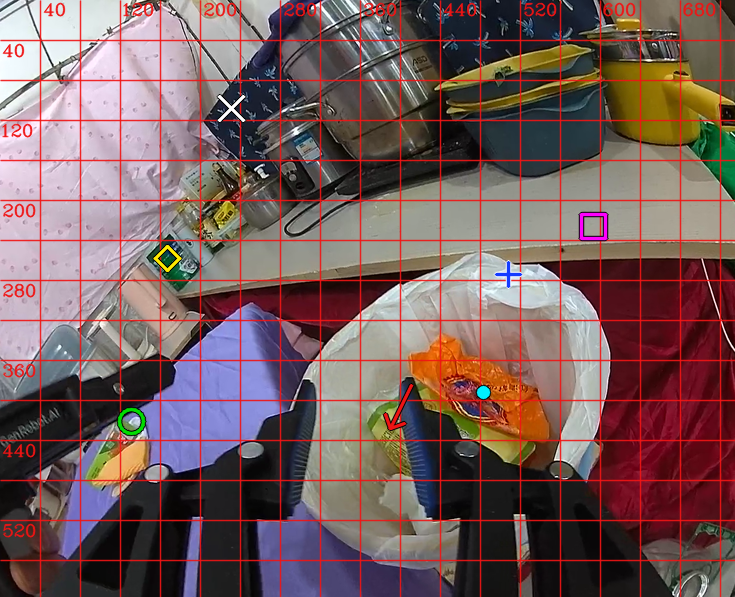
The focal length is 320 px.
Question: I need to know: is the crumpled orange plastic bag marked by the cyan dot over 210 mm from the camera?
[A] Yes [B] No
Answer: [A] Yes

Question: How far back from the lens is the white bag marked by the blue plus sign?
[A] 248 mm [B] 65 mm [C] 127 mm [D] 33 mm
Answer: [A] 248 mm

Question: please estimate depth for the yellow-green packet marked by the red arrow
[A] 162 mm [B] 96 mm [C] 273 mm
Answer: [C] 273 mm

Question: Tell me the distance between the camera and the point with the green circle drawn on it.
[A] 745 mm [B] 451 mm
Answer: [B] 451 mm

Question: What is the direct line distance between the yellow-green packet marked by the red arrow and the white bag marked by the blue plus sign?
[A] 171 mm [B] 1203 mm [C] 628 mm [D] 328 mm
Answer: [A] 171 mm

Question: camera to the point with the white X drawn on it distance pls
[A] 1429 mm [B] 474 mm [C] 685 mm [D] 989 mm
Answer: [D] 989 mm

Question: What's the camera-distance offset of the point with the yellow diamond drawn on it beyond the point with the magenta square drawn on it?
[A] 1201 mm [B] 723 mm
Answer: [B] 723 mm

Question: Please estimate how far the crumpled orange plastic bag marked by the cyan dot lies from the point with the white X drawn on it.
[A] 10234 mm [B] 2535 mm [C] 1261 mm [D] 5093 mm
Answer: [C] 1261 mm

